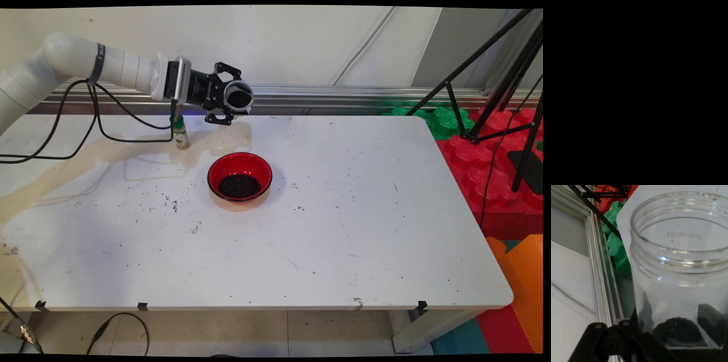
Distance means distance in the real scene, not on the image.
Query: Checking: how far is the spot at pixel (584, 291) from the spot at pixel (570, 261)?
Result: about 12.4 centimetres
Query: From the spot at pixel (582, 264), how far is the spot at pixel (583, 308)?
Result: about 19.5 centimetres
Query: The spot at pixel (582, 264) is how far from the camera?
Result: about 77.1 centimetres
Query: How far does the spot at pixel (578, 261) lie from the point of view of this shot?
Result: about 77.0 centimetres
